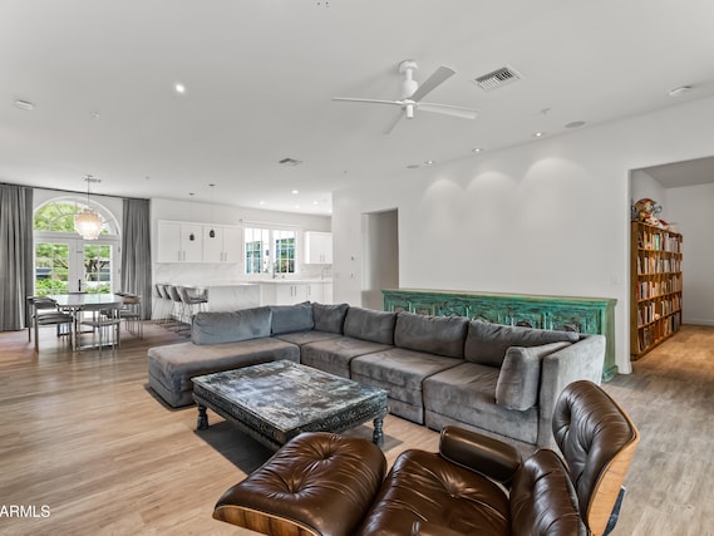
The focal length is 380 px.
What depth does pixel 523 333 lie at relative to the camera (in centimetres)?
318

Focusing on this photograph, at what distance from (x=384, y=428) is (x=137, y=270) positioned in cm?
836

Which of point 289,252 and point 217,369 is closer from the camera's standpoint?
point 217,369

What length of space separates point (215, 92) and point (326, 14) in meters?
1.65

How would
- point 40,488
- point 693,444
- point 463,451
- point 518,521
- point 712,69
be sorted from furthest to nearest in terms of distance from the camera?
point 712,69, point 693,444, point 40,488, point 463,451, point 518,521

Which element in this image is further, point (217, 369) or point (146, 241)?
point (146, 241)

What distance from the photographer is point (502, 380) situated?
249 cm

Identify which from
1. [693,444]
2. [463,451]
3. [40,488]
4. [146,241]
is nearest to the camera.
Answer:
[463,451]

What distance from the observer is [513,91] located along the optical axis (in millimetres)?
3668

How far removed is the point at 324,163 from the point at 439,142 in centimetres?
204

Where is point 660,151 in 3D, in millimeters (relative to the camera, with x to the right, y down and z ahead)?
(3371, -1295, 4146)

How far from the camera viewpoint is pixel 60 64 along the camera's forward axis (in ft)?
10.5

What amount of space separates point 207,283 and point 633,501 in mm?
9526

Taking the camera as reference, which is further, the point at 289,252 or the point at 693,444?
the point at 289,252

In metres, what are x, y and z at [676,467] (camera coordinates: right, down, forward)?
(2.03, 1.27, 2.37)

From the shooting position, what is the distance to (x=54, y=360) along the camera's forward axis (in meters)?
5.15

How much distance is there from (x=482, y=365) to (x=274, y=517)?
238 centimetres

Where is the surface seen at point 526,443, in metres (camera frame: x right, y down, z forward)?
(1.13, 1.17, 2.50)

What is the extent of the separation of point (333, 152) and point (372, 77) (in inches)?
94.2

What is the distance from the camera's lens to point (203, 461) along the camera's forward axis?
2517mm

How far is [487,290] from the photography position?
18.7 feet

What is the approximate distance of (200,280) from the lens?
403 inches

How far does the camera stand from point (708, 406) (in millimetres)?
3354
